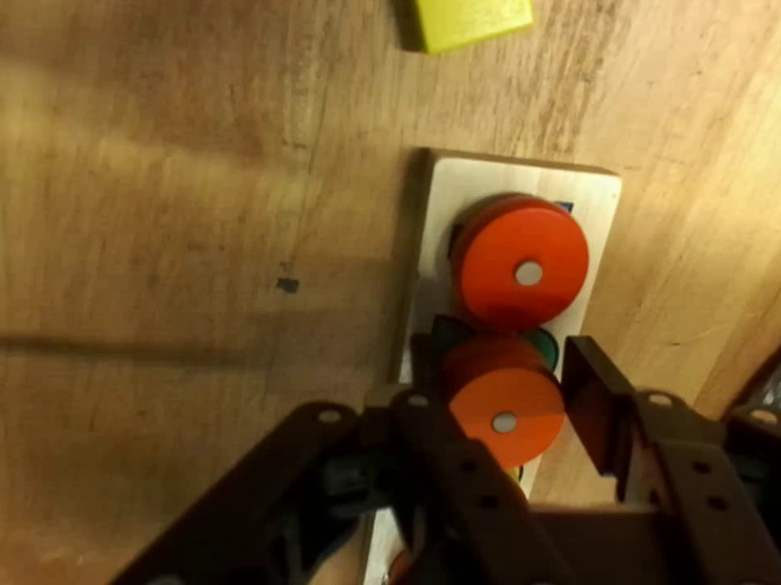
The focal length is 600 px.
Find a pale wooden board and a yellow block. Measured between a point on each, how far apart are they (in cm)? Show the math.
Pale wooden board: at (471, 177), depth ≈ 15.3 cm
Yellow block: at (446, 27), depth ≈ 13.9 cm
Difference in the image plane ≈ 3.3 cm
Depth difference = 15.3 − 13.9 = 1.4 cm
Distance = √(difference in the image plane² + depth difference²) = √(3.3² + 1.4²) = 3.6 cm
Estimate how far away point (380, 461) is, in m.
0.12
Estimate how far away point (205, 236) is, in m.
0.16
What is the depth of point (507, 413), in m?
0.16
